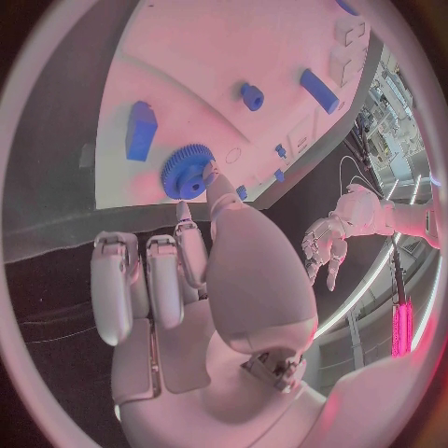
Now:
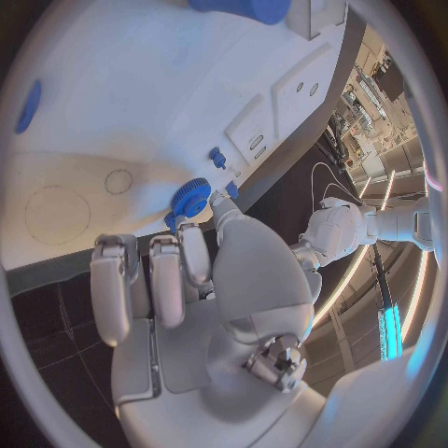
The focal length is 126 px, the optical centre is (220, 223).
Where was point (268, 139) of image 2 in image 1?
[309, 139]
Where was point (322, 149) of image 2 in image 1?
[349, 146]
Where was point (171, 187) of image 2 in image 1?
[251, 165]
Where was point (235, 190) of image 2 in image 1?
[282, 176]
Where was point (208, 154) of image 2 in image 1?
[275, 148]
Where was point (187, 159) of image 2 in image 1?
[265, 149]
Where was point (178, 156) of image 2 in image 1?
[263, 146]
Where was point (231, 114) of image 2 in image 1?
[293, 125]
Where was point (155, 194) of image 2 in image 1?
[242, 169]
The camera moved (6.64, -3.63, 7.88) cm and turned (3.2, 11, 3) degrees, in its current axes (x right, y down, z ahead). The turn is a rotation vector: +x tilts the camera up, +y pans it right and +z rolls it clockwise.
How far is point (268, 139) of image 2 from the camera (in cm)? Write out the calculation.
In image 1: (309, 139)
Lens distortion: too large to triangulate
Estimated depth ≈ 17.7 cm
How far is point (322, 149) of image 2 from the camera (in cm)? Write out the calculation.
In image 1: (349, 146)
Lens distortion: too large to triangulate
Estimated depth ≈ 51.5 cm
